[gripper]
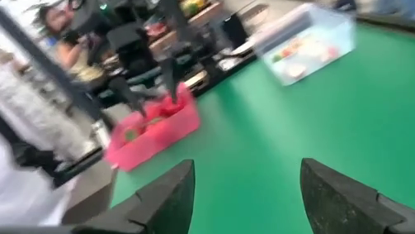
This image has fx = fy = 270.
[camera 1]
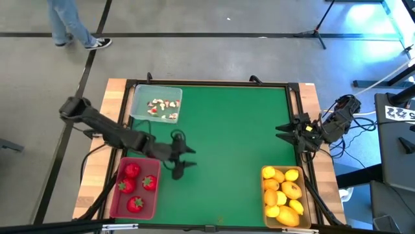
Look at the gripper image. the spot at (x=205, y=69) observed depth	0.831 meters
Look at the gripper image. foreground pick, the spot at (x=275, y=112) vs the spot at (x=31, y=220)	the spot at (x=275, y=112)
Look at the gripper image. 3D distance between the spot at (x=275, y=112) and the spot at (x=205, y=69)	0.343 meters
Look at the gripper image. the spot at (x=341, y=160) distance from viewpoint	0.371 meters
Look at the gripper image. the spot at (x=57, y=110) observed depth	3.654 meters
